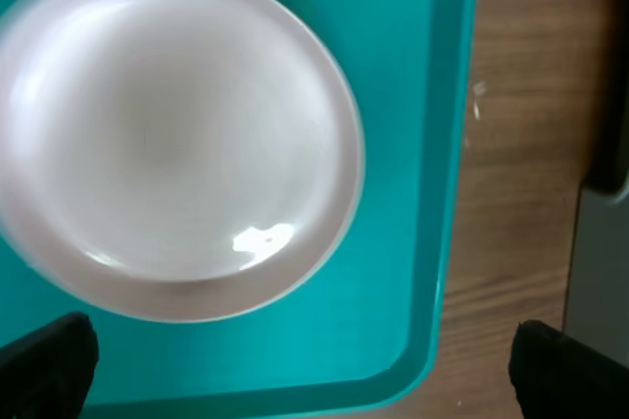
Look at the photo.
forward TCP travel left to the white bowl located at (164,136) - 14.0 cm
lateral correction for the white bowl located at (164,136) - Left
